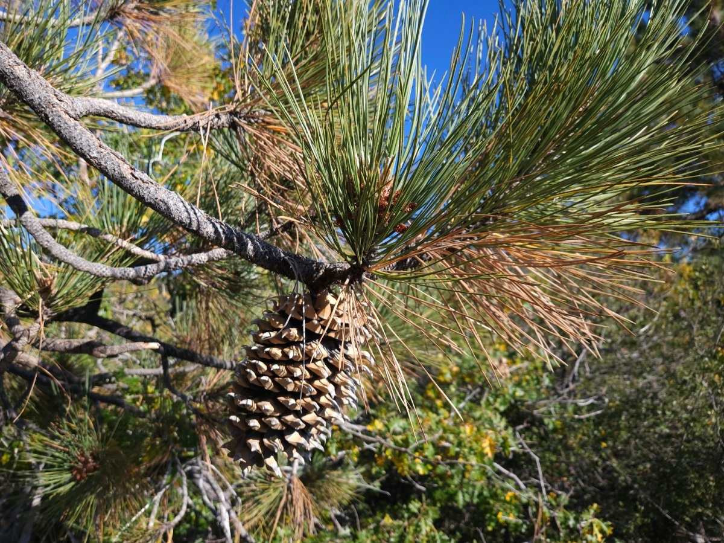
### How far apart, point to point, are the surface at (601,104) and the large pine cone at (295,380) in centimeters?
about 40.5 centimetres

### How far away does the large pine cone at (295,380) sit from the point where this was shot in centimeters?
about 73.2 centimetres

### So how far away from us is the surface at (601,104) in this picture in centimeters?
about 64.1 centimetres

